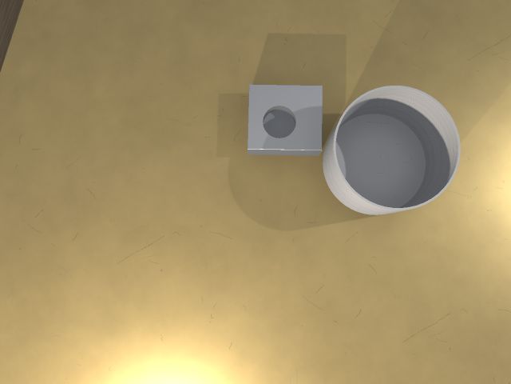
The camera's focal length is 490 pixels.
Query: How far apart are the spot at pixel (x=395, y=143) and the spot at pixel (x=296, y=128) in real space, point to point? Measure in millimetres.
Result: 138
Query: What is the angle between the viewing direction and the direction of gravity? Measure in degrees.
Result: 6
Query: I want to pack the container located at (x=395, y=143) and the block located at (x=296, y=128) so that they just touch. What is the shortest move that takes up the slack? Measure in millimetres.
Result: 5
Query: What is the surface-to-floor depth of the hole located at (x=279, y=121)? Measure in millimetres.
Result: 20
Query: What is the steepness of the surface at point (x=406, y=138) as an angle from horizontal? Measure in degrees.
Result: 0
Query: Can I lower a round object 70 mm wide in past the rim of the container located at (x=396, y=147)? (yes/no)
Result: Yes
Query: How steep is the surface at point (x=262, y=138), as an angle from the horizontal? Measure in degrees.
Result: 0
